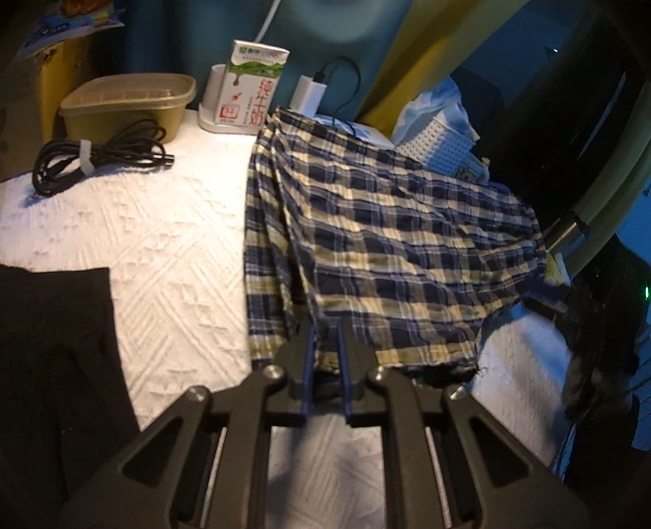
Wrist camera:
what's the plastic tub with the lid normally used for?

storing food or small items

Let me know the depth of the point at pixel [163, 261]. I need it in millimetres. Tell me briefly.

The point at pixel [163, 261] sits about 148 mm away.

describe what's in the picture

A two-jaw gripper reaches toward a dark blue and cream plaid garment on a white textured surface, with black fabric, a coiled black cable, a lidded plastic container and a small printed box around it.

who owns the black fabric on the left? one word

Unknown

